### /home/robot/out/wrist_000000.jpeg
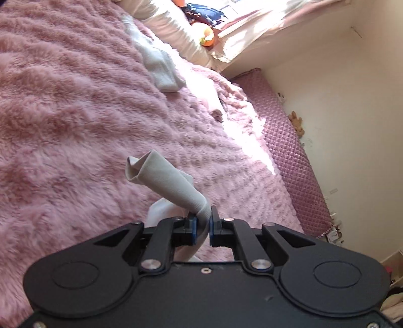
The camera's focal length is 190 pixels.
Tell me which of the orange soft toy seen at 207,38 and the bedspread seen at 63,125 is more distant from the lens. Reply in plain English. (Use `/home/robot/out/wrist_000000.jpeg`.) The orange soft toy is deeper.
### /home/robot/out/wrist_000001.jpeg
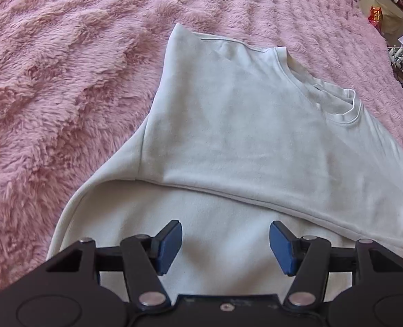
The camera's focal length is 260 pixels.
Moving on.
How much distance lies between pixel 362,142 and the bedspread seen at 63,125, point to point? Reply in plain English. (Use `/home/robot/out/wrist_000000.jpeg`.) Roughly 245.4cm.
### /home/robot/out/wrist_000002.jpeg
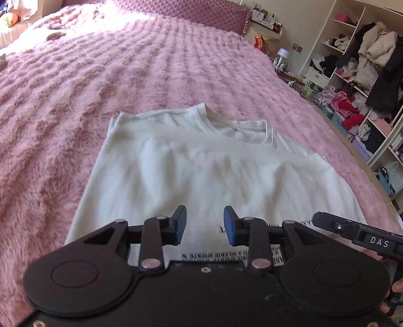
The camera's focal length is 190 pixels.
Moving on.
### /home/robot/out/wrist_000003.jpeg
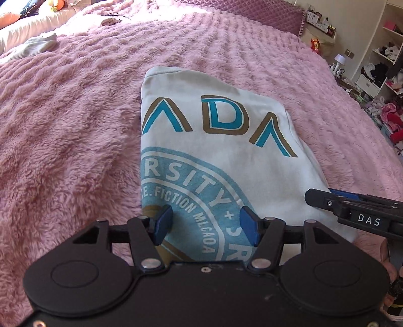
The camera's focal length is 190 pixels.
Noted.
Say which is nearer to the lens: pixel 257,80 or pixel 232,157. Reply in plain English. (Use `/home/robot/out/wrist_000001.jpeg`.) Closer: pixel 232,157
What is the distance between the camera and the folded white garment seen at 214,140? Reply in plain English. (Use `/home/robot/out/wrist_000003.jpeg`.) The camera is 20.8cm from the folded white garment seen at 214,140.
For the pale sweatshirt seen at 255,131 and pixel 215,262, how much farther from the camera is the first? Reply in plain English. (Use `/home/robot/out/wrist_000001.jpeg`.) 7.3cm, approximately.
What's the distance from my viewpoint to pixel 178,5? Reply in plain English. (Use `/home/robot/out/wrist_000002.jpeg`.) It's 124.7cm away.
